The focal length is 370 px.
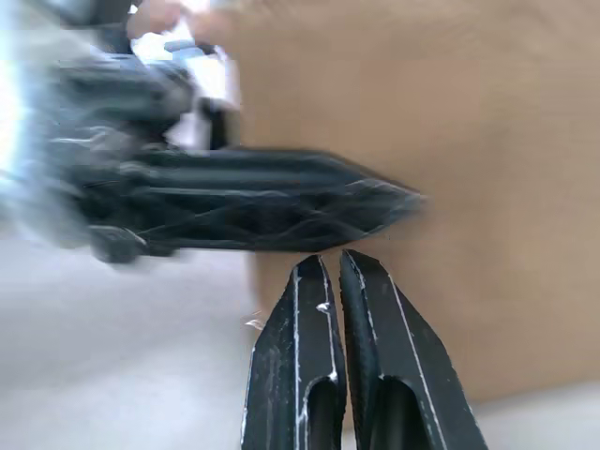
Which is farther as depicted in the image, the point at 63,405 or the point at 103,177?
the point at 63,405

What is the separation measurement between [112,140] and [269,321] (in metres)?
0.075

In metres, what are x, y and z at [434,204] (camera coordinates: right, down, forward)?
(0.039, -0.006, 0.104)

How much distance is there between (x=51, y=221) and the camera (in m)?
0.111

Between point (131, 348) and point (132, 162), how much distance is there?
0.122 m

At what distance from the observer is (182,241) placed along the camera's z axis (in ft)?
0.344

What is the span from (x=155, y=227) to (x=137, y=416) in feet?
0.338

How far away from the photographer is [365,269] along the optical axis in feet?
0.260

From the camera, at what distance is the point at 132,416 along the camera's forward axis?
0.158 metres

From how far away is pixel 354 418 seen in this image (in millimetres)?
64

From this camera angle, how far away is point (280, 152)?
0.308 ft

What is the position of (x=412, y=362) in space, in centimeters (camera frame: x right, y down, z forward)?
(1.9, 2.3, 6.1)

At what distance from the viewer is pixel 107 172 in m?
0.102

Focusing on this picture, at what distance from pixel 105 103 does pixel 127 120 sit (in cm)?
1.0

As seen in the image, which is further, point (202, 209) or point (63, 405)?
point (63, 405)

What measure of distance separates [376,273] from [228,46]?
7.1 cm

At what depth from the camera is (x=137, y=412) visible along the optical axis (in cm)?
15.9

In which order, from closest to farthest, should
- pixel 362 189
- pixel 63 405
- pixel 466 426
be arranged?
pixel 466 426
pixel 362 189
pixel 63 405

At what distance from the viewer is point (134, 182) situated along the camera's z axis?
0.099 meters

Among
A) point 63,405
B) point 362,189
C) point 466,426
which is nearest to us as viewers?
point 466,426

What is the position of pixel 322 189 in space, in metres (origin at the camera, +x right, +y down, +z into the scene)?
(0.007, -0.009, 0.093)

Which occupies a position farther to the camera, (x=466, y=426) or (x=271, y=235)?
(x=271, y=235)
